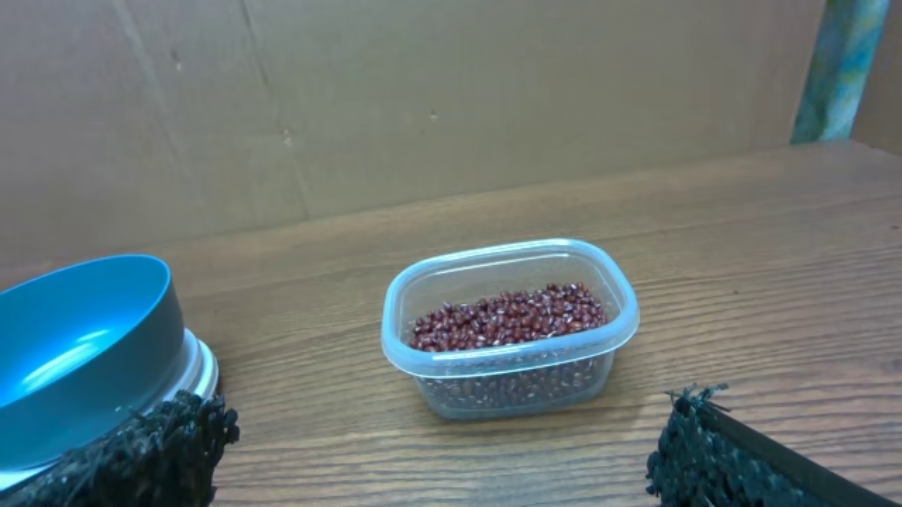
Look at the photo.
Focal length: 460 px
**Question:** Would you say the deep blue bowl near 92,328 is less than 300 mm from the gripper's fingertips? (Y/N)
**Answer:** N

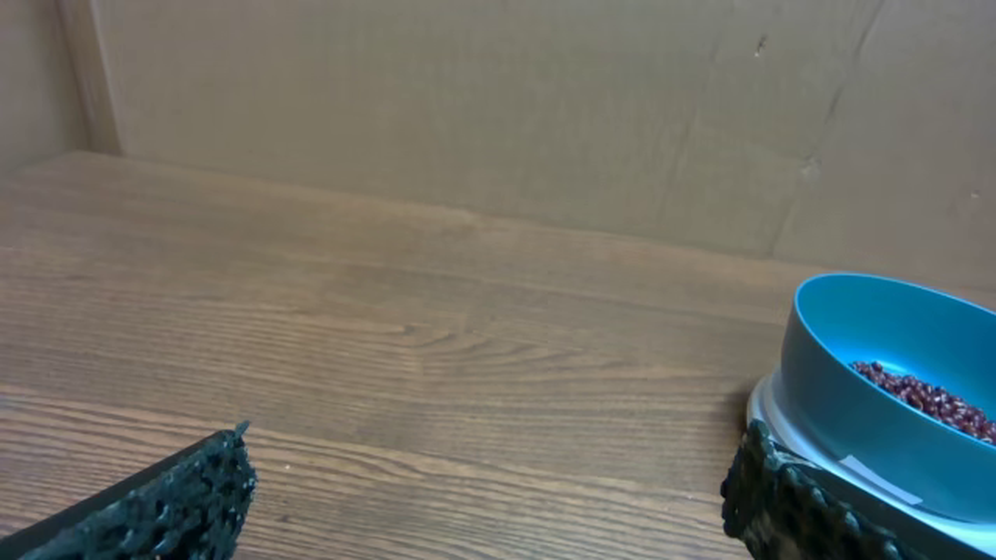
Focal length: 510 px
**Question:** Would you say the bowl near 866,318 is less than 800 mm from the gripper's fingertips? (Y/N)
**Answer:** Y

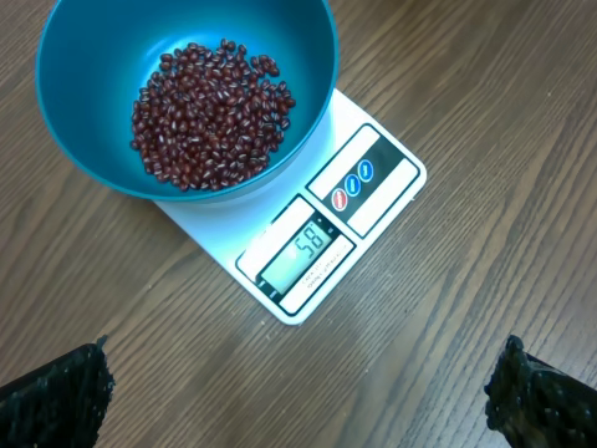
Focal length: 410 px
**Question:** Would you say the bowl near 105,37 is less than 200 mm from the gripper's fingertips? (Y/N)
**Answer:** N

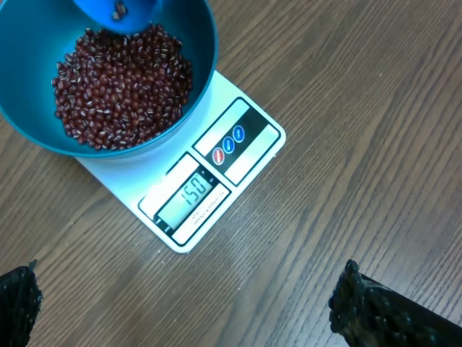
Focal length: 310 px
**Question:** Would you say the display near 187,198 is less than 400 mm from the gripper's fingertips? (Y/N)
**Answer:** Y

